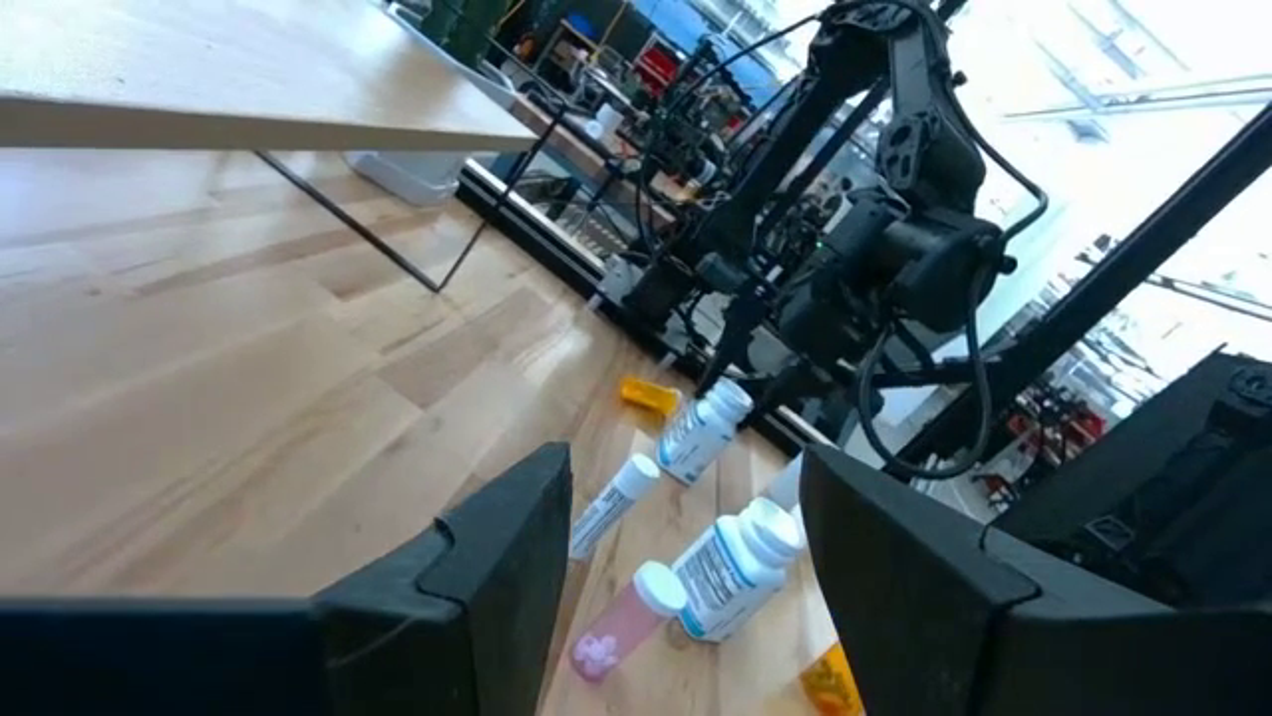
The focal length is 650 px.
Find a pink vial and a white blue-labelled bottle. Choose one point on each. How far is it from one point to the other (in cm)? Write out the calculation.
Pink vial: at (650, 599), depth: about 28.6 cm
White blue-labelled bottle: at (700, 434), depth: about 52.6 cm
Offset across the image: about 6.5 cm
Depth offset = 52.6 - 28.6 = 24.0 cm
Total distance = sqrt(offset across the image^2 + depth offset^2) = sqrt(6.5^2 + 24.0^2) = 24.9 cm
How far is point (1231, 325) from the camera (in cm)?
339.8
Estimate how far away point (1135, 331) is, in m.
3.753
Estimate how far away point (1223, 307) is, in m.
3.461
